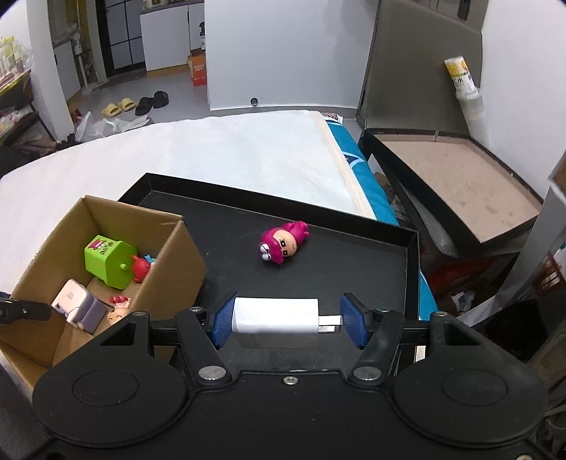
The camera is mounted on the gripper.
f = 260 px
To avoid crossing, the arm entering from the image's right edge should take which object, the pink figurine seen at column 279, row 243 or the green cube toy? the pink figurine
Would pulling the green cube toy toward the pink figurine mean dragging it to the left in the image? no
